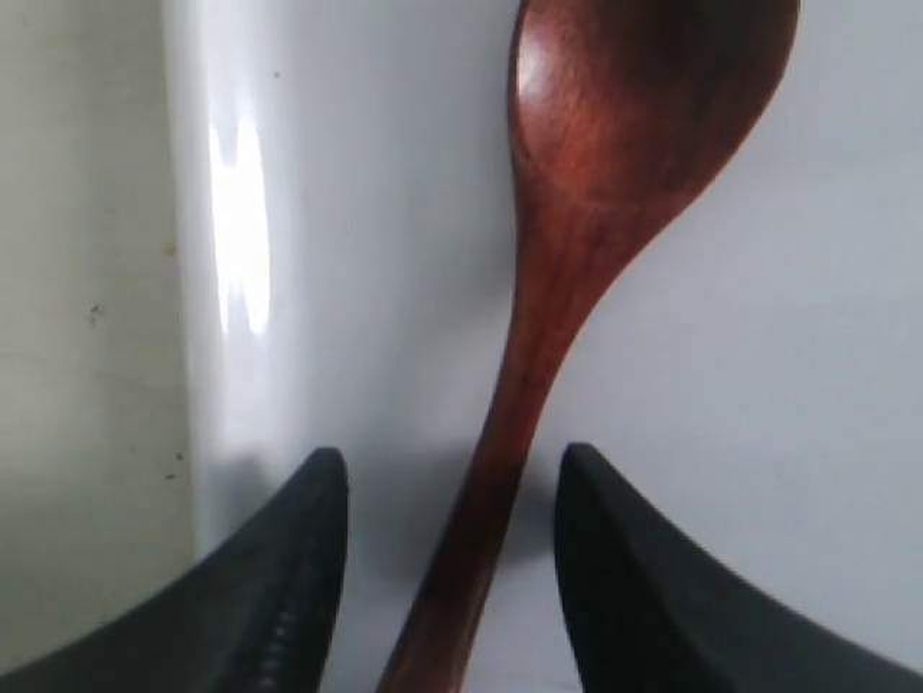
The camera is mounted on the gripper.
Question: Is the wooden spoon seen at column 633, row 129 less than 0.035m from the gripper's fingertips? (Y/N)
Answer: N.

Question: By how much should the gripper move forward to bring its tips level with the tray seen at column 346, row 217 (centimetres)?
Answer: 2.9cm.

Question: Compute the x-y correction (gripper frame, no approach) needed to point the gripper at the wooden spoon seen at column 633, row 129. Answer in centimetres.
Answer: 3.0cm to the right and 6.0cm up.

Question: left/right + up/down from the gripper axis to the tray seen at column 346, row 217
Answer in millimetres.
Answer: 20mm to the left and 43mm up.

